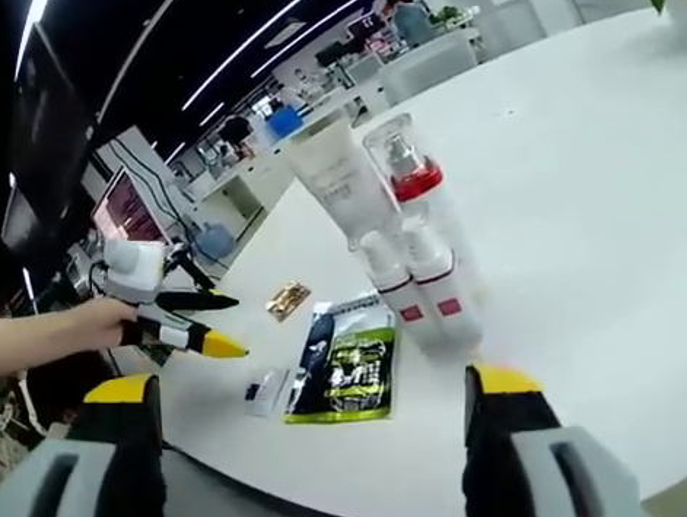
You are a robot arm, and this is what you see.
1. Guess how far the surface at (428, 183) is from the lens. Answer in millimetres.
199 mm
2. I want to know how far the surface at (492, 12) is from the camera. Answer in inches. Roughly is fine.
47 in
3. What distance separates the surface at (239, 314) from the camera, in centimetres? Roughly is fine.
51 cm
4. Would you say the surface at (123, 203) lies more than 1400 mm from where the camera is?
no
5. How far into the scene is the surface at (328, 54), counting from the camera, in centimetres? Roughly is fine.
410 cm
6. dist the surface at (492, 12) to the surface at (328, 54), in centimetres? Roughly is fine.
361 cm
